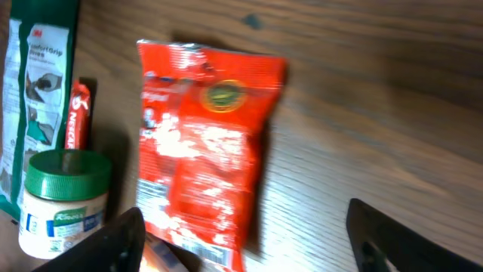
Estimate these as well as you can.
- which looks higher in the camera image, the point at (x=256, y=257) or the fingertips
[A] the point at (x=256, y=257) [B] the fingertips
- [B]
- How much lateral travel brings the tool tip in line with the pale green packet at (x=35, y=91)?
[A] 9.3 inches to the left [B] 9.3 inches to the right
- [A]
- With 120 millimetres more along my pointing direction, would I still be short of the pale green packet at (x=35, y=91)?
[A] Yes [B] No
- [A]
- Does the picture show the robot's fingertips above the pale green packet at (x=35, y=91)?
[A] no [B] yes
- [A]
